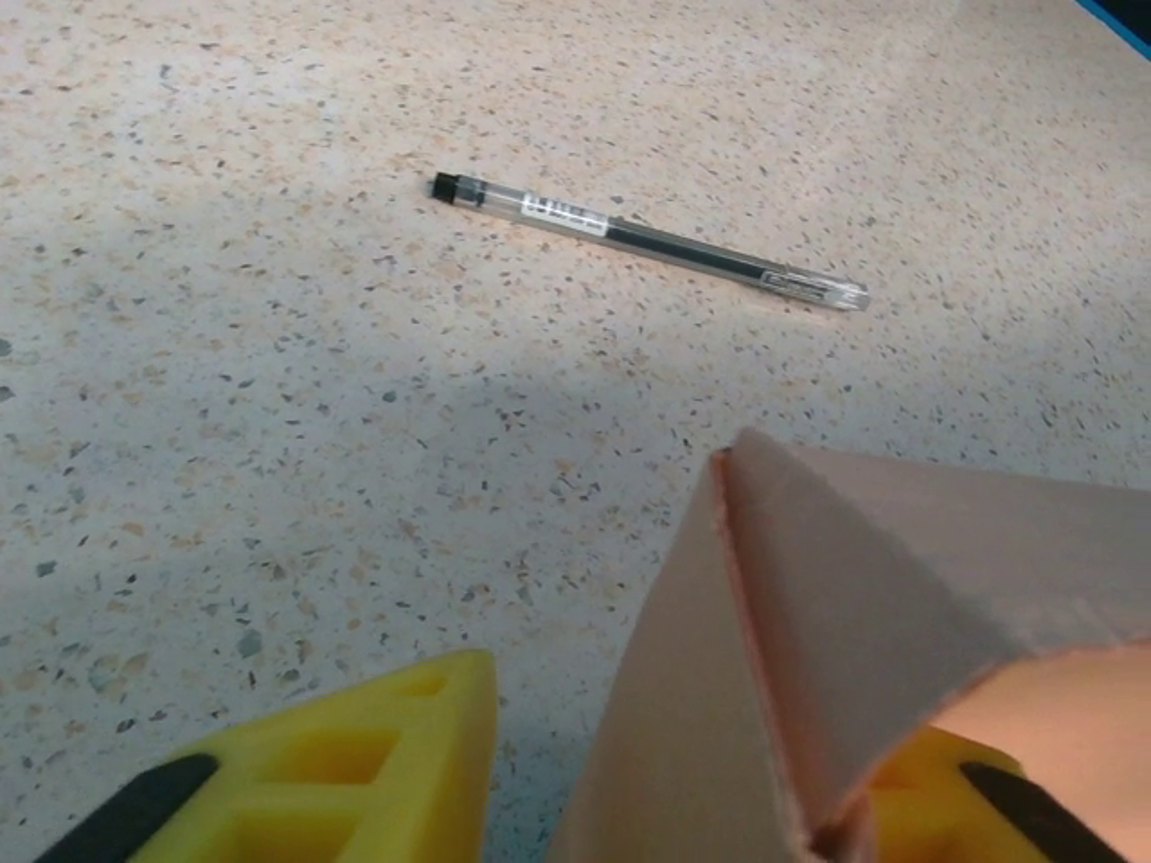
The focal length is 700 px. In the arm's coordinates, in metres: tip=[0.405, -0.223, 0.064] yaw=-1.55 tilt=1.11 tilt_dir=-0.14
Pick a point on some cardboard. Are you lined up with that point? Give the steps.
Cardboard: at (846, 601)
Where the gripper would land, going straight down: (584, 687)
Offset right in the image ~ 0.007 m
Offset up in the image ~ -0.005 m (measured in the arm's xy plane; from this camera angle, the point appears above the landing spot)
Image right, in the arm's axes = (cos(yaw), sin(yaw)) = (cos(-1.55), sin(-1.55)) = (0.021, -1.000)
Image up, in the arm's axes = (-sin(yaw), cos(yaw)) = (1.000, 0.021)
Move = offset right * image right + offset up * image up = 0.007 * (0.021, -1.000) + (-0.005) * (1.000, 0.021) = (-0.005, -0.007) m
Target = tip + move = (0.405, -0.223) + (-0.005, -0.007) = (0.400, -0.230) m
Length of the move = sqrt((-0.005)**2 + (-0.007)**2) = 0.009 m
Lined up (within 0.02 m)? 0.009 < 0.02, so yes
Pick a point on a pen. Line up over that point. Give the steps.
Pen: at (833, 292)
Where the gripper would land, going straight down: (584, 687)
Offset right in the image ~ 0.096 m
Offset up in the image ~ 0.143 m
Image right, in the arm's axes = (cos(yaw), sin(yaw)) = (cos(-1.55), sin(-1.55)) = (0.021, -1.000)
Image up, in the arm's axes = (-sin(yaw), cos(yaw)) = (1.000, 0.021)
Move = offset right * image right + offset up * image up = 0.096 * (0.021, -1.000) + 0.143 * (1.000, 0.021) = (0.145, -0.093) m
Target = tip + move = (0.405, -0.223) + (0.145, -0.093) = (0.550, -0.316) m
Length of the move = sqrt(0.145**2 + (-0.093)**2) = 0.172 m
Already lined up (within 0.02 m)? 0.172 >= 0.02, so no
